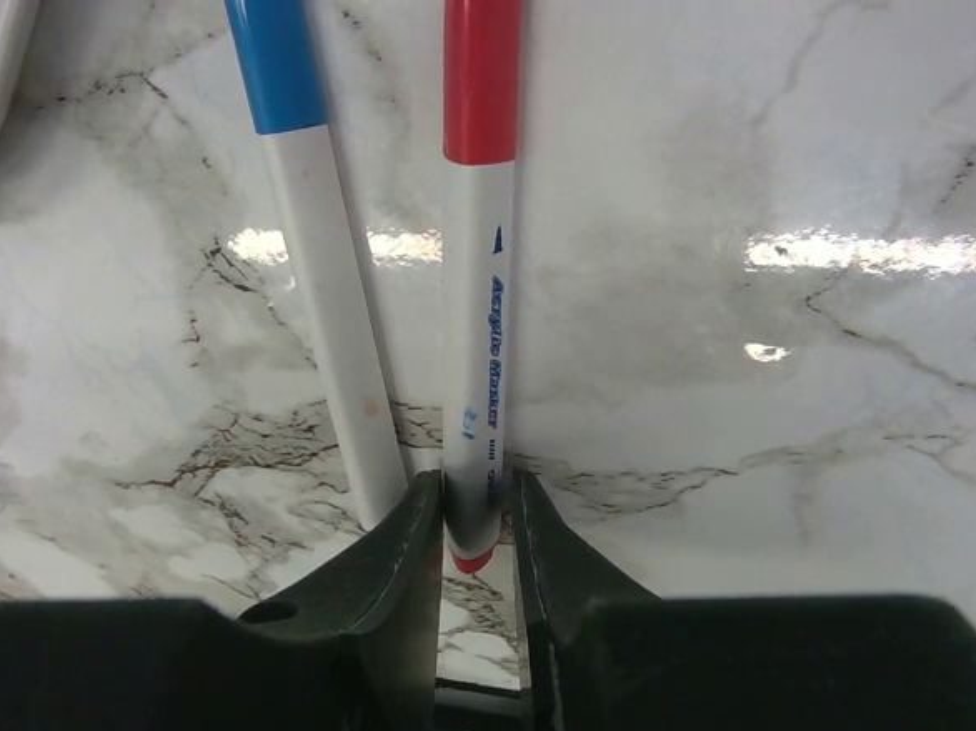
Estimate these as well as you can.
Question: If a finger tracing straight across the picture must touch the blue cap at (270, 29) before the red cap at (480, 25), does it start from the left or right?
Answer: Left.

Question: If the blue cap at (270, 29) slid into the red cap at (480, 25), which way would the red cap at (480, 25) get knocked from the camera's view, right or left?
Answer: Right.

